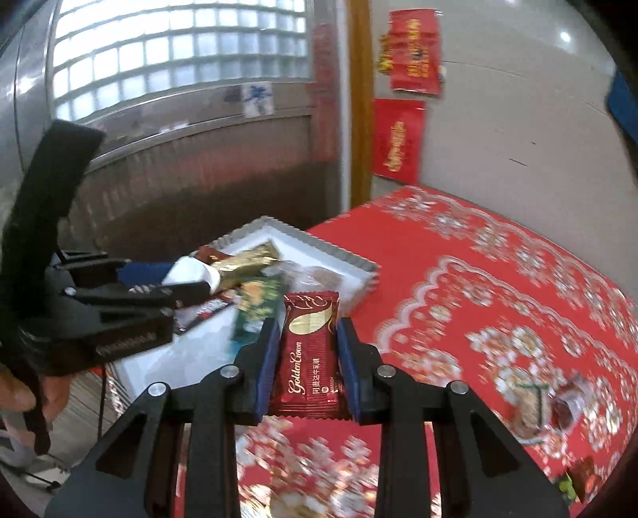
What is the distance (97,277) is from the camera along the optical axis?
5.30 inches

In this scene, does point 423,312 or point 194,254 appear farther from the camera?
point 194,254

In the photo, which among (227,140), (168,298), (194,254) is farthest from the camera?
(227,140)

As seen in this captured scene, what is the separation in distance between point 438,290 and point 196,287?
30.0 centimetres

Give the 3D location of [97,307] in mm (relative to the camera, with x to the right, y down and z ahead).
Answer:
(-101, 23, 86)

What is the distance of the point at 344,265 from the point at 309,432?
21.8 centimetres

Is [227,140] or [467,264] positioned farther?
[227,140]

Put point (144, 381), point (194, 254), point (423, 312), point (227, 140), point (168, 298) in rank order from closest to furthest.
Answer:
point (168, 298), point (144, 381), point (423, 312), point (194, 254), point (227, 140)

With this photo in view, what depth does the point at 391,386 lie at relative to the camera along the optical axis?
6.6cm

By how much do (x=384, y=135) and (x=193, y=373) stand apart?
2.523ft

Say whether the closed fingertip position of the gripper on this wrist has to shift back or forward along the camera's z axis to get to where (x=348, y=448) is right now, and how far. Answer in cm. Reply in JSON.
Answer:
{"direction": "forward", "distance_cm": 3.3}

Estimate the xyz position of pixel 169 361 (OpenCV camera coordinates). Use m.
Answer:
(-0.157, 0.114, 0.233)

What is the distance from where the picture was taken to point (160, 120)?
0.351 meters

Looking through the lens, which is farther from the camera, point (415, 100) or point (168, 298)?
point (415, 100)

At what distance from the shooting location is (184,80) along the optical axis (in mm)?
343

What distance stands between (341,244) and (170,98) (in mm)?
434

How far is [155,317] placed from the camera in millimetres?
104

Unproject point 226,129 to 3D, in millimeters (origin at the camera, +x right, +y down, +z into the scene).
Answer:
(-173, -286, 459)

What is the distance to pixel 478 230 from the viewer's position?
16.97 inches

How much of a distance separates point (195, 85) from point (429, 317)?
57.3 cm

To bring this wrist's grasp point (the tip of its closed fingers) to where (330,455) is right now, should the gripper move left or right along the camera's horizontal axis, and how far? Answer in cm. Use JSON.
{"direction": "right", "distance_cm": 2.0}

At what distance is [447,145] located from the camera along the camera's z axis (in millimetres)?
540

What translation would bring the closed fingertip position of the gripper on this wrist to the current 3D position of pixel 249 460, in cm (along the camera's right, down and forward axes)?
(-4.9, 13.4, 2.5)

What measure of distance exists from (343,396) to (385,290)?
0.250 m

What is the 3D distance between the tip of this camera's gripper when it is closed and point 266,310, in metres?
0.126

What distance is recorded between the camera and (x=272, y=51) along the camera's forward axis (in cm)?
42.6

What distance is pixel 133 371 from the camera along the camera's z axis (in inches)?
8.57
